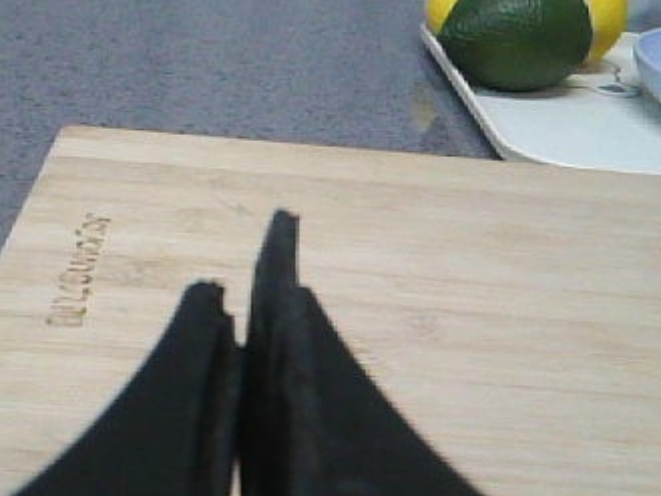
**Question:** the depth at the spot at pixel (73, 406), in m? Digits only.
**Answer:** 0.237

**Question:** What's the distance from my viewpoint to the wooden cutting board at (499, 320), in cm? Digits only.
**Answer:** 30.2

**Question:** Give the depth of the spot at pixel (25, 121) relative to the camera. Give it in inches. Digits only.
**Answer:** 17.3

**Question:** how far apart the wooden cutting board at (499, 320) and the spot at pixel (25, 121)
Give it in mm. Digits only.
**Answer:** 247

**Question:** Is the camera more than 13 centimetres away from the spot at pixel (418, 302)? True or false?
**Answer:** True

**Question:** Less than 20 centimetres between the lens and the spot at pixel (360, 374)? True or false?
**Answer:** True

